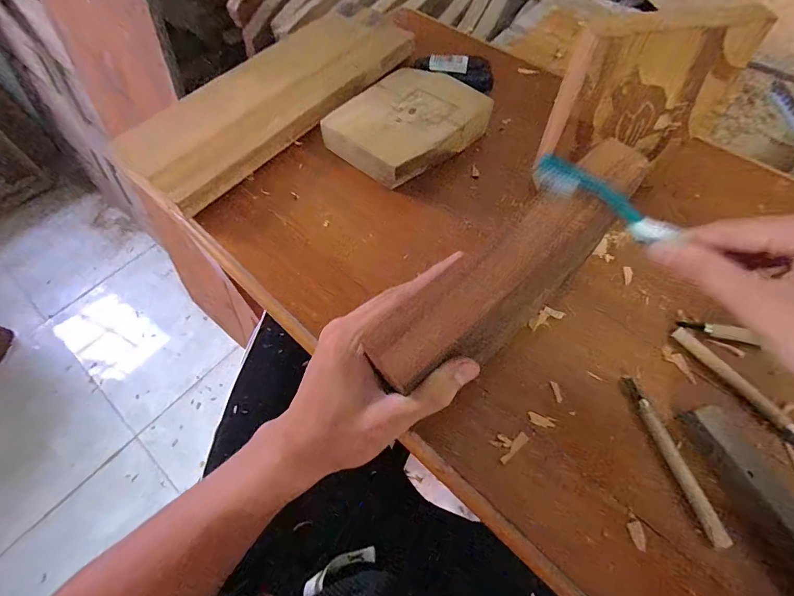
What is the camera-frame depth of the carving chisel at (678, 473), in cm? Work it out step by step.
Edges: (625, 377), (725, 549)
Real size across the line of sight: about 15.2 cm
Size in pixels = sqrt((725 - 625)^2 + (549 - 377)^2) = 199 px
Focal length: about 400 px
Depth = focal length * real size / size in pixels = 400 * 15.2 / 199 = 30.6 cm
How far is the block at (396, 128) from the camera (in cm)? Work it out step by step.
Edges: (348, 163), (469, 86)
Real size across the line of sight: about 17.0 cm
Size in pixels = sqrt((469 - 348)^2 + (163 - 86)^2) = 143 px
Depth = focal length * real size / size in pixels = 400 * 17.0 / 143 = 47.6 cm
